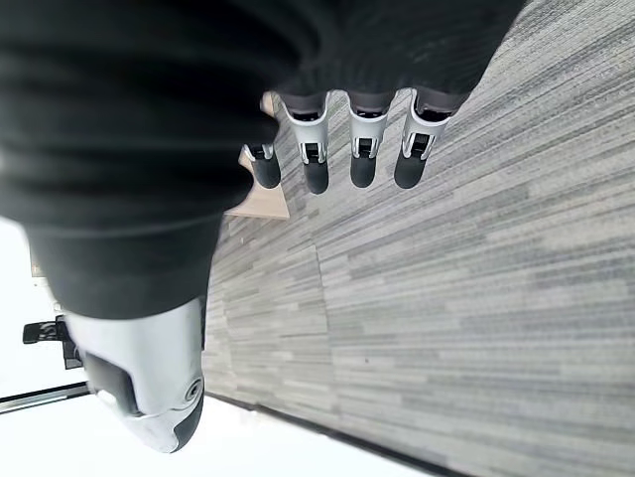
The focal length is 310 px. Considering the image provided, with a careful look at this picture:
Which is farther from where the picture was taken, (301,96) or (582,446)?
(582,446)

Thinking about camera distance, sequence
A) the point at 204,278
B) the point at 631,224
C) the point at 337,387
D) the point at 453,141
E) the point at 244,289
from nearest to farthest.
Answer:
the point at 204,278, the point at 631,224, the point at 453,141, the point at 337,387, the point at 244,289

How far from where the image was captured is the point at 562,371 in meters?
0.550

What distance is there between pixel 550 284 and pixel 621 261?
104 millimetres

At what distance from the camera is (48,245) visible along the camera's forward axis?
0.061 m

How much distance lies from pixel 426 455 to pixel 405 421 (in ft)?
0.269

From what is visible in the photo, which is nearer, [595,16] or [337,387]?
[595,16]

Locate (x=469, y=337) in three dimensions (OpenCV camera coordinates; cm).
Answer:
(36.0, 18.0, 67.7)

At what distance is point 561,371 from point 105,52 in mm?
738

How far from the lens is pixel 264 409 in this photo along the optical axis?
1415 millimetres

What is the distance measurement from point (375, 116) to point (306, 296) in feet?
3.387

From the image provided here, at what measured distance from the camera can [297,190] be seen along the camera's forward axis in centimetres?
117.4

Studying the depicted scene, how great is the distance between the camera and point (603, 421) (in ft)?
1.658

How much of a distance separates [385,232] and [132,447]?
128.6 centimetres

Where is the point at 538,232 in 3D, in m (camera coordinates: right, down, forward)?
(0.430, -0.040, 0.573)

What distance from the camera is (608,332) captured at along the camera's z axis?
50.0 centimetres

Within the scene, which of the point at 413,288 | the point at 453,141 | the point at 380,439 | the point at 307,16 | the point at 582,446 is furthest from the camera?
the point at 380,439

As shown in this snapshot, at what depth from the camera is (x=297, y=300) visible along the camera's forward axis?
1189 mm

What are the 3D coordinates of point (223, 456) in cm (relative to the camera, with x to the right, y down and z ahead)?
(-25.6, 65.9, 102.4)

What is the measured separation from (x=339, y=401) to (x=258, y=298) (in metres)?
0.596

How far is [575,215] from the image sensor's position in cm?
52.9

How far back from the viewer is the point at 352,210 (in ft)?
3.101

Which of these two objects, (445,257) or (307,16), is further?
(445,257)
